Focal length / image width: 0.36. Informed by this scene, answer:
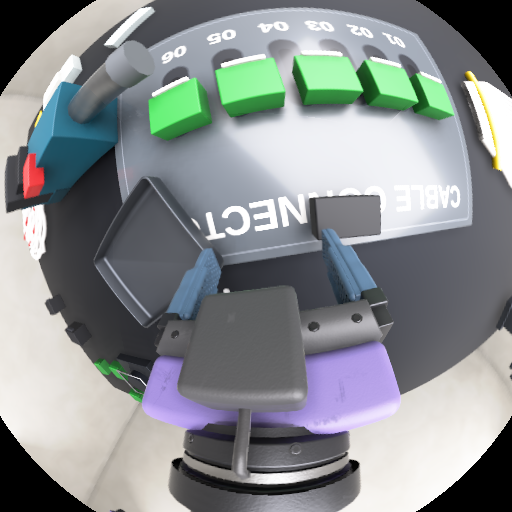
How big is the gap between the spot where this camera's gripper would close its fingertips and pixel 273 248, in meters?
0.043

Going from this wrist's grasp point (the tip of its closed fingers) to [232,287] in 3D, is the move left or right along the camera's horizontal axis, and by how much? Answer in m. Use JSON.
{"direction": "left", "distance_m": 0.042}

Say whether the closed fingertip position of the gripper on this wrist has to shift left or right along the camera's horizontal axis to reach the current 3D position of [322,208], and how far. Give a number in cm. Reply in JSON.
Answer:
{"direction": "right", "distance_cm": 4.9}

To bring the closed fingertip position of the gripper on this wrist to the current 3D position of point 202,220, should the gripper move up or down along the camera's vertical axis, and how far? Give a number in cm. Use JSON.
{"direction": "up", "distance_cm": 3.7}

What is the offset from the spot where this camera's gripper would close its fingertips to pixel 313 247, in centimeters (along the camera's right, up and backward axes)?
(5.3, 0.6, -3.7)

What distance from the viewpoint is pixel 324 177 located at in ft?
0.554

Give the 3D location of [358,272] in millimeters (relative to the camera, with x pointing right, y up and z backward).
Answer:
(58, -9, -92)

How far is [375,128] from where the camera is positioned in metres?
0.140

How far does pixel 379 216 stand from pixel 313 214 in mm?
68

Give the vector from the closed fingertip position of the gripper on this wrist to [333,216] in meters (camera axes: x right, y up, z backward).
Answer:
(0.060, 0.032, 0.005)

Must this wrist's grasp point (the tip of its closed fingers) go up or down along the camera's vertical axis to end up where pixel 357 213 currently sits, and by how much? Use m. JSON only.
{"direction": "up", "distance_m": 0.036}

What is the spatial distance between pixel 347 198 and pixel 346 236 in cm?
3.6

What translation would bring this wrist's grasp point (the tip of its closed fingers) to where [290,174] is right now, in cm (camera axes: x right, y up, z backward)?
(2.5, 8.0, -1.4)

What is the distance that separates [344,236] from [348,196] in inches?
1.49

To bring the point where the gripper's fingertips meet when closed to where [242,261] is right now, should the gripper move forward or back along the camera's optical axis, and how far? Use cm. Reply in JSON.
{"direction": "forward", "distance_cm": 5.1}

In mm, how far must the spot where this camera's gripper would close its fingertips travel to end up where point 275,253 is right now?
45

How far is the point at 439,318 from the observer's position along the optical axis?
22.2cm

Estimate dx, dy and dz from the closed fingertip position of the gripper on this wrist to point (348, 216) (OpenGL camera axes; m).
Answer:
(0.075, 0.033, 0.007)

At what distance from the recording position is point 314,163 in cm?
16.5

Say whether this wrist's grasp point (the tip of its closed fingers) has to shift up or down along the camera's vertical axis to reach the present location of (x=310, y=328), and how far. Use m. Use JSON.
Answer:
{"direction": "down", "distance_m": 0.031}
